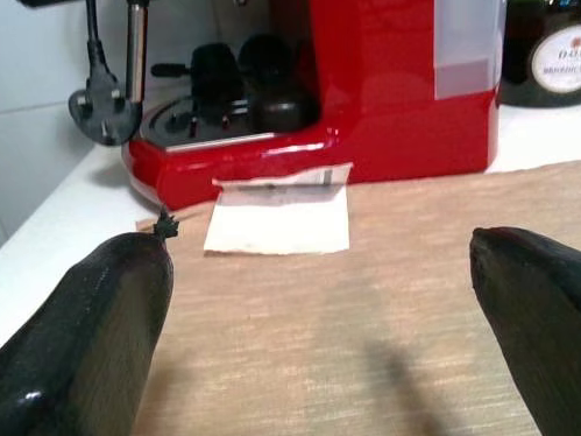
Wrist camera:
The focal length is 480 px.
Question: From this vantage point, how far off is the spot at pixel 516,269 in centimetres? Number only.
Answer: 8.4

Question: whether the spot at pixel 344,261 is farther from the viewer than the spot at pixel 433,118
True or false?
Answer: false

Question: how far away is the small paper packet at 280,224 from the camera in this shot
In centimetres, please. Number only.
Answer: 26.4

Question: Could you estimate how far the red coffee machine at 372,42 is from the camera in centimetres? Number only.
Answer: 26.6

Question: Estimate how far from the lens the spot at pixel 161,185 is. In centimetres, please. Number only.
Answer: 29.0

